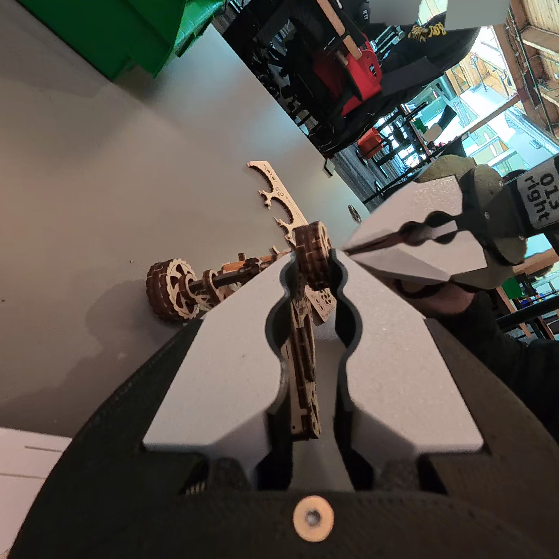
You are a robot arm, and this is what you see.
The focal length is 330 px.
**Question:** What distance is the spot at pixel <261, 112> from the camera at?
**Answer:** Close to 431mm.

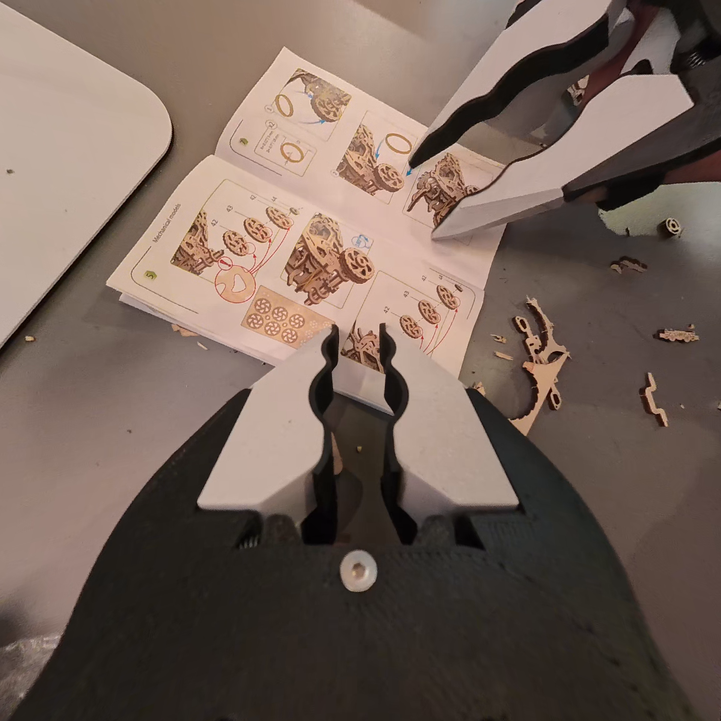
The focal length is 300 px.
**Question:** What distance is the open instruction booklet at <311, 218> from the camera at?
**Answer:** Close to 164mm.

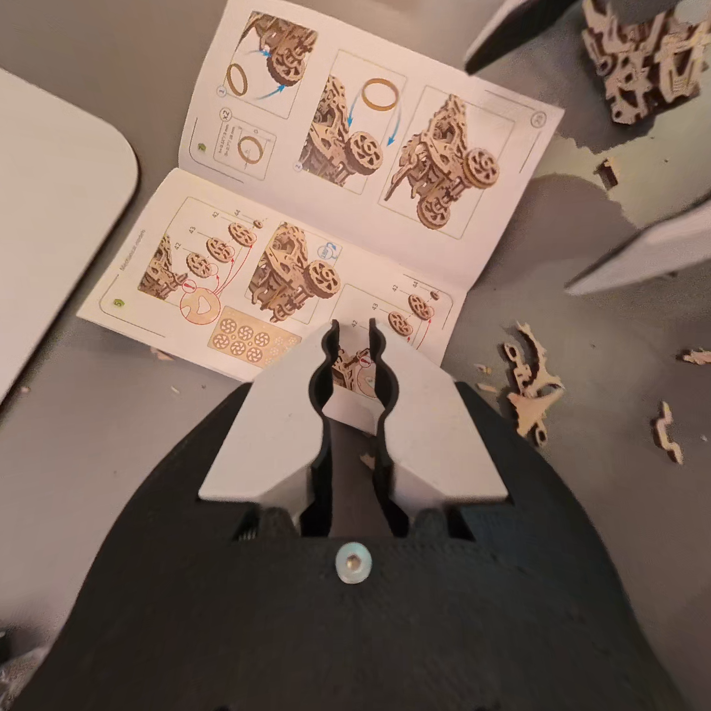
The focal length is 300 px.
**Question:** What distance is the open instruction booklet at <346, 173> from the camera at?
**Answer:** Close to 148mm.

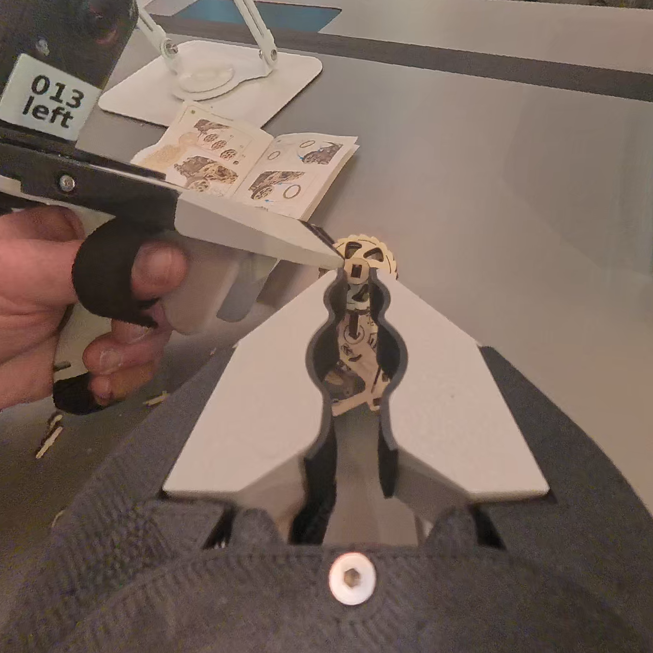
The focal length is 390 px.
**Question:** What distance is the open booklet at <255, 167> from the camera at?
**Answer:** Close to 338mm.

